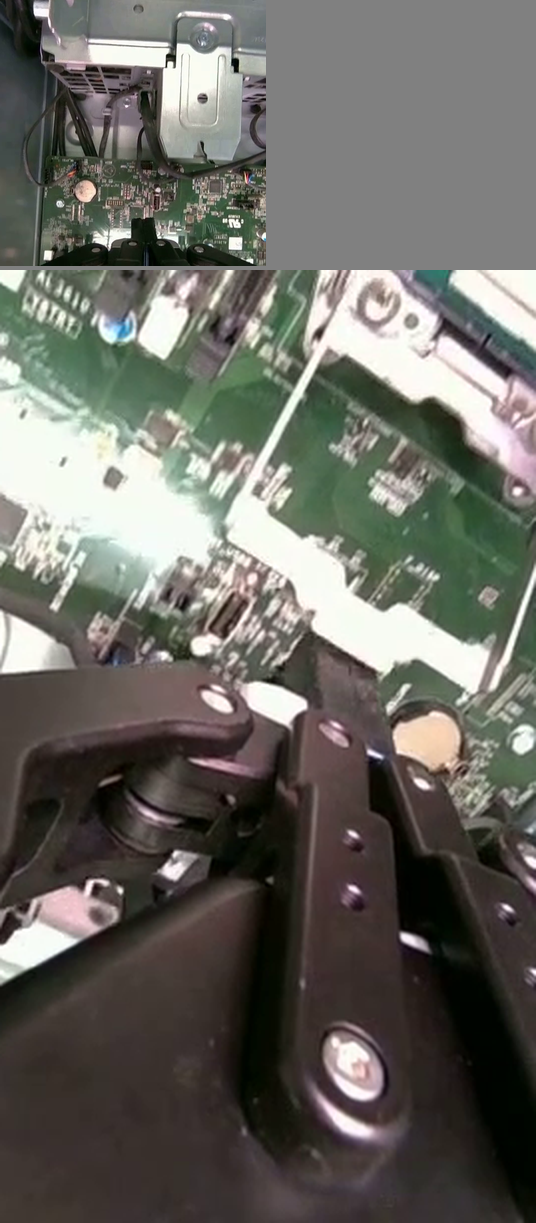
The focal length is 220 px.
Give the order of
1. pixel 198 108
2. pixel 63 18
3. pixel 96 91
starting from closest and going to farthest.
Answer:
pixel 63 18 < pixel 198 108 < pixel 96 91

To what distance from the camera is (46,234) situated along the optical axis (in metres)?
0.20

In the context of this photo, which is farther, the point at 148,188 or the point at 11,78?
the point at 148,188

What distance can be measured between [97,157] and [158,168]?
0.06 metres

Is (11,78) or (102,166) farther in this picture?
(102,166)

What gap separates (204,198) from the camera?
21.2 centimetres

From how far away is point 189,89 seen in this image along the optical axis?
132mm

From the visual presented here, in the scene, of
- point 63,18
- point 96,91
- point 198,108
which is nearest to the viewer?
point 63,18

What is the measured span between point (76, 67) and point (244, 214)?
0.663 feet

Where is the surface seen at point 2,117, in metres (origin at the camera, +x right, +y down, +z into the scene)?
(-0.083, -0.010, 0.136)

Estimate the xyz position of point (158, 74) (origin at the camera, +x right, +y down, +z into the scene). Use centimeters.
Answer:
(1.6, -3.7, 13.9)

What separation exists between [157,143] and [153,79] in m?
0.04

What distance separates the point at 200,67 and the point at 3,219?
6.33 inches

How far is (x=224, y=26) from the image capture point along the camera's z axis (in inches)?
5.24

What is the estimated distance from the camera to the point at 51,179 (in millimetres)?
203

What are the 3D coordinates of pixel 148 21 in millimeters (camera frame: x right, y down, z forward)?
(9, -67, 132)

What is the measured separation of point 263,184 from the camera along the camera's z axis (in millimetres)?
215

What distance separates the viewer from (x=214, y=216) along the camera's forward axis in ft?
0.69

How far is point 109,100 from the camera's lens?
227 millimetres

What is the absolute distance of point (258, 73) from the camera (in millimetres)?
136

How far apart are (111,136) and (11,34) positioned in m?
0.12

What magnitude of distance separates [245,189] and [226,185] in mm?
20

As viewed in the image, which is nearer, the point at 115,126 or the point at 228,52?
the point at 228,52
